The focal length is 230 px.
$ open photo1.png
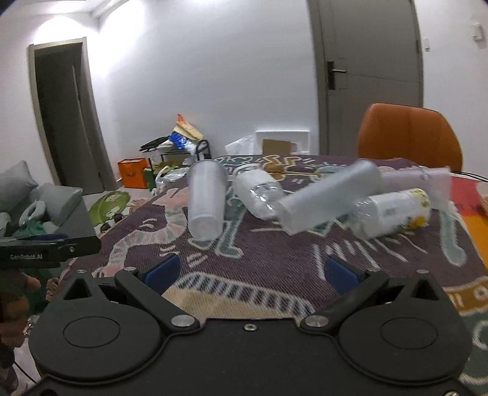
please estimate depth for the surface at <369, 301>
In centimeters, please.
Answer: 6.7
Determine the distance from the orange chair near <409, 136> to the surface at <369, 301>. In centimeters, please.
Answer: 90.4
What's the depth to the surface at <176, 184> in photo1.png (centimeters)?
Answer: 56.9
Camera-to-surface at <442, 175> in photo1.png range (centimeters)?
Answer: 28.6
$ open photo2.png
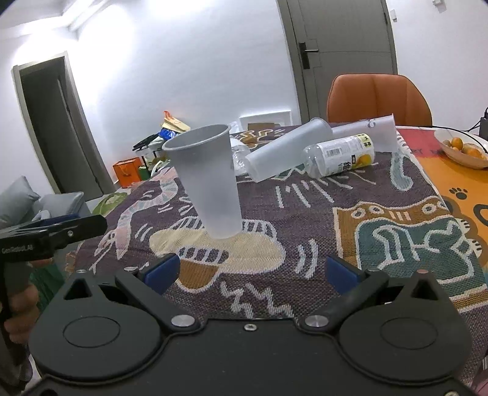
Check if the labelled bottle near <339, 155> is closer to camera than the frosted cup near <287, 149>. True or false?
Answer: True
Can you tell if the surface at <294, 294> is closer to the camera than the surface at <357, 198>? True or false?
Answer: True
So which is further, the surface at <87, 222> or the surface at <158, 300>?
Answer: surface at <87, 222>
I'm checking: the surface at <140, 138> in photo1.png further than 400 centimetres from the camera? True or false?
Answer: False
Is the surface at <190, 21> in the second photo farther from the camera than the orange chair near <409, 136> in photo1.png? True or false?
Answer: True
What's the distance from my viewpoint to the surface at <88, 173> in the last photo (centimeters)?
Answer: 244.5
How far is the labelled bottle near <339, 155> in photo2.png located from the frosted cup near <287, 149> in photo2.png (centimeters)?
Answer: 10.3
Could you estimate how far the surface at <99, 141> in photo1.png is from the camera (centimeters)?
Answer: 220.3
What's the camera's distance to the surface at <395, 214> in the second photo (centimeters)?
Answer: 27.4
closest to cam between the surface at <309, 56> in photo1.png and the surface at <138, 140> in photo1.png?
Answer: surface at <309, 56> in photo1.png
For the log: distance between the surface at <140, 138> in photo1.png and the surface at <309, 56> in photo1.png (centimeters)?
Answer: 192.4
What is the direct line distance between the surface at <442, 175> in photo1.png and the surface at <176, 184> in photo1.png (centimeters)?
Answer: 59.2
